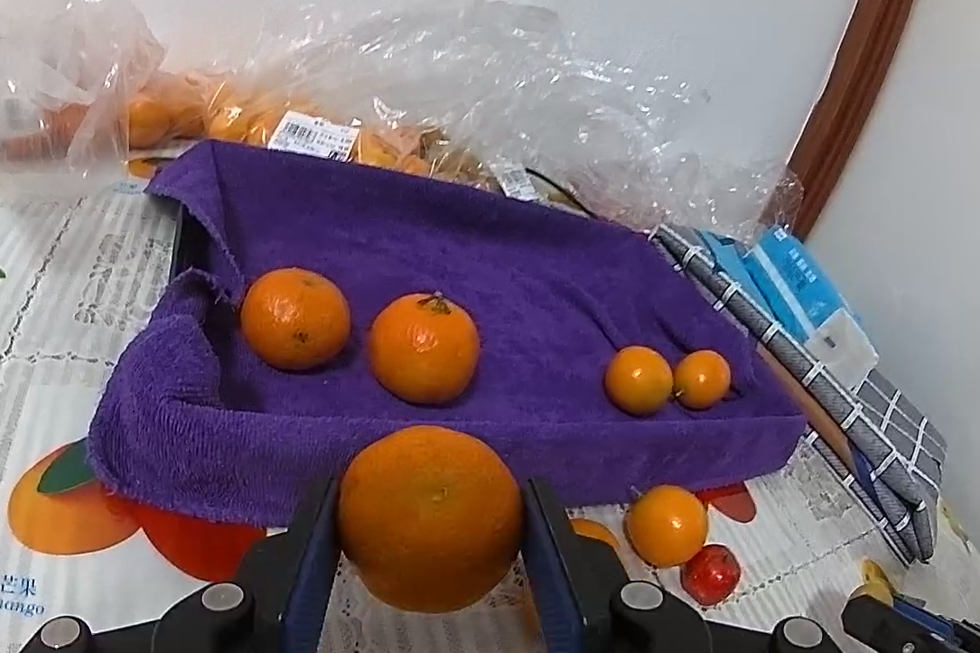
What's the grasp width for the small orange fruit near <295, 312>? It's about 0.041 metres across.
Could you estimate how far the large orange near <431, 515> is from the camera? Roughly 0.103 metres from the viewpoint.
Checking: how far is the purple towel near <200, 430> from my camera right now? Around 0.133 metres.
